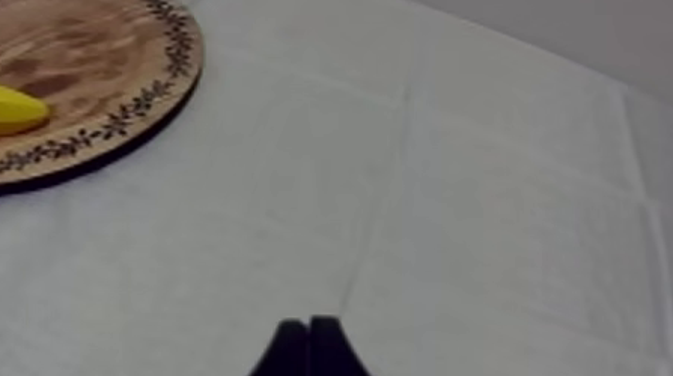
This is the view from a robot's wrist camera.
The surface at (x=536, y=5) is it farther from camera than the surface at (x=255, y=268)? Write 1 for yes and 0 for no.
1

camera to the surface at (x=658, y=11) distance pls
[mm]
about 561 mm

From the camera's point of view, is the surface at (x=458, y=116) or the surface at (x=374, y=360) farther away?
the surface at (x=458, y=116)

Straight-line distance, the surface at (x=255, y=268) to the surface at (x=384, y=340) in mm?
about 81 mm

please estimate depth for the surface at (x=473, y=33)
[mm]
about 588 mm

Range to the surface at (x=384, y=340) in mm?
about 307 mm

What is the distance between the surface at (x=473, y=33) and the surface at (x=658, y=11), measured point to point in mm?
about 220 mm

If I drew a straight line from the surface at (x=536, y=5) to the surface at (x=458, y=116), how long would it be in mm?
about 215 mm

